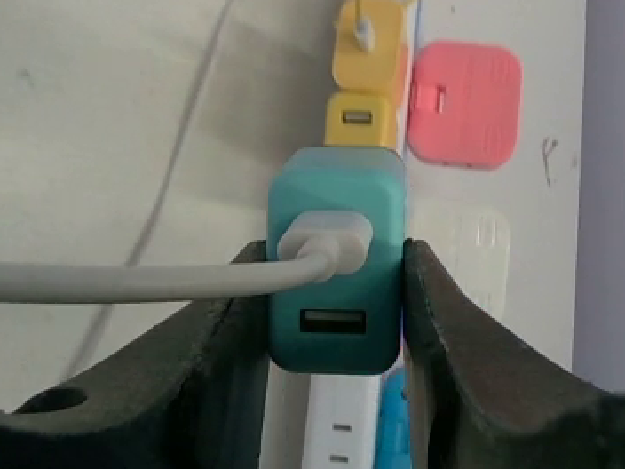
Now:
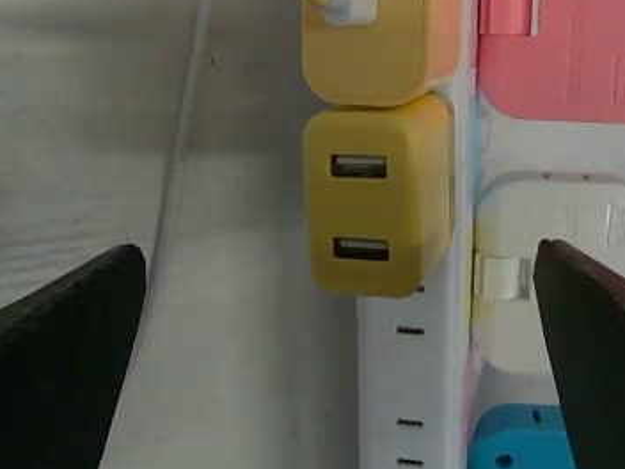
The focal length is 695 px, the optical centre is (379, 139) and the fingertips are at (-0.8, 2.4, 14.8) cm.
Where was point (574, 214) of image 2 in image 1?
[459, 220]
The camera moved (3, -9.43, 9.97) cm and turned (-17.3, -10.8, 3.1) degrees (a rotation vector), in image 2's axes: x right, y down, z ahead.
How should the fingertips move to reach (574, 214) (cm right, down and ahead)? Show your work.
Match in image 1: (459, 220)
Lens distortion: small
Without the rotation = (459, 220) rotated by (17.3, 10.8, -3.1) degrees = (598, -2)
Shift in y = -2 - 214 = -216 px
Pixels from centre = -2 - 139 = -141 px
Depth = (focal length * move down - pixels from centre * move ahead) / shift = (695 * (-9.43) - (-141) * 9.97) / (-216) = (-6553.85 - (-1405.77)) / (-216) = -5148.08 / (-216) = 23.8 cm
Right of the camera = (x - centre x) * depth / focal length = (574 - 379) * 23.8 / 695 = 6.7 cm
Down from the camera = (y - centre y) * depth / focal length = (214 - 139) * 23.8 / 695 = 2.6 cm
Offset = (right, down, depth) - fingertips = (6.7, 2.6, 23.8) - (-0.8, 2.4, 14.8) = (7.5, 0.2, 9.0) cm
If I closed now, would that point be between the fingertips? no
